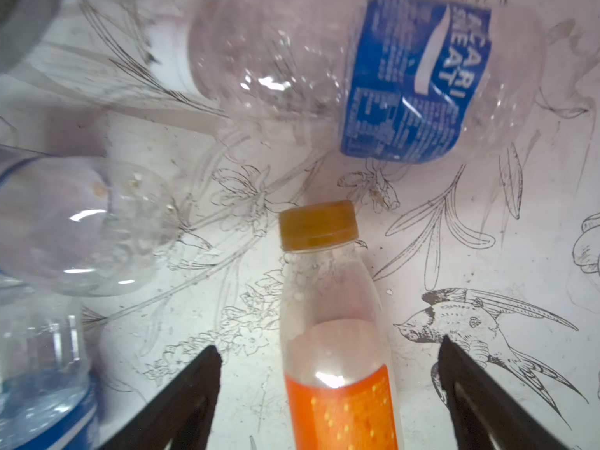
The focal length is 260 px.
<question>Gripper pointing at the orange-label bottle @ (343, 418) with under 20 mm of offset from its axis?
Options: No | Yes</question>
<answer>No</answer>
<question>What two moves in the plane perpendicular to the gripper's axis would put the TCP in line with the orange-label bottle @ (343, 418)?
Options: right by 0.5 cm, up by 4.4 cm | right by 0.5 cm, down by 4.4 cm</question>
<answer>right by 0.5 cm, down by 4.4 cm</answer>
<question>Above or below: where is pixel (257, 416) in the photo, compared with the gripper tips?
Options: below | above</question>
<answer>below</answer>
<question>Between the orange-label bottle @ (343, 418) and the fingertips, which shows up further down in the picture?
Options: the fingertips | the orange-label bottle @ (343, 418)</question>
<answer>the orange-label bottle @ (343, 418)</answer>
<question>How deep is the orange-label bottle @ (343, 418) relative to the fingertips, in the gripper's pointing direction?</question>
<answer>0.6 cm</answer>
